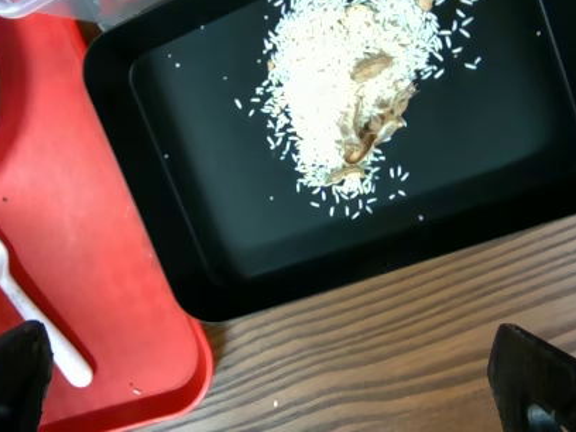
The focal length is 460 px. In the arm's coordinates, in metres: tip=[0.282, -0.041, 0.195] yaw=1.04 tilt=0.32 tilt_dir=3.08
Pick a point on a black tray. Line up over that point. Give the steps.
Black tray: at (523, 144)
Going straight down, the gripper lands at: (318, 187)
Gap right in the image: about 0.119 m
Gap up in the image: about 0.030 m
Image right, in the arm's axes = (cos(yaw), sin(yaw)) = (cos(1.04), sin(1.04)) = (0.506, 0.862)
Image up, in the arm's axes = (-sin(yaw), cos(yaw)) = (-0.862, 0.506)
Move = gap right * image right + gap up * image up = 0.119 * (0.506, 0.862) + 0.030 * (-0.862, 0.506) = (0.034, 0.118) m
Target = tip + move = (0.282, -0.041) + (0.034, 0.118) = (0.316, 0.077) m
Distance to move = sqrt(0.034^2 + 0.118^2) = 0.123 m
Lined up already (within 0.02 m)? 0.123 >= 0.02, so no
